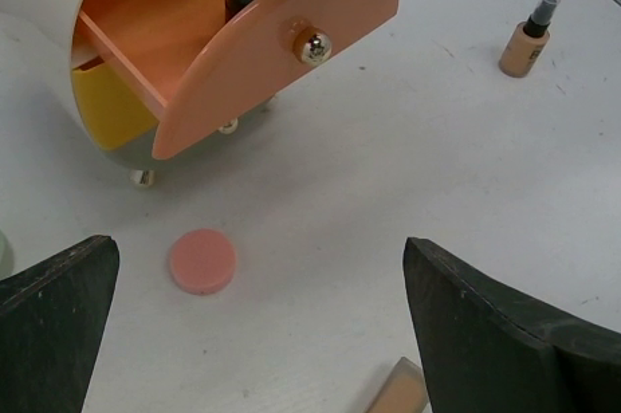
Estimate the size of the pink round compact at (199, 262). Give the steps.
True size ≈ 5.4 cm
Edge pixels: (169, 262), (235, 262)
Size in pixels = 235 - 169 = 66 px
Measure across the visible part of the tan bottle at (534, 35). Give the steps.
True size ≈ 3.6 cm
Edge pixels: (517, 25), (546, 43)
Size in pixels = √((546 - 517)² + (43 - 25)²) = 34 px
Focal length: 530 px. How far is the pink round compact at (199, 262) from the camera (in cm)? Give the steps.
Distance from the camera = focal length · true size / size in pixels = 530 · 5.4 / 66 = 43.4 cm
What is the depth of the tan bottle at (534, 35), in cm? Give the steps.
Distance from the camera = focal length · true size / size in pixels = 530 · 3.6 / 34 = 56.1 cm
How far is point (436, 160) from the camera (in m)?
0.53
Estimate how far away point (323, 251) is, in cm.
46.8
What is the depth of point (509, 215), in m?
0.50
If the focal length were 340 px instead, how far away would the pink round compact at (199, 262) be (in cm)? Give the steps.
Distance from the camera = focal length · true size / size in pixels = 340 · 5.4 / 66 = 27.8 cm
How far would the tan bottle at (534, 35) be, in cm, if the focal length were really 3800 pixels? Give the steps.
Distance from the camera = focal length · true size / size in pixels = 3800 · 3.6 / 34 = 402.4 cm
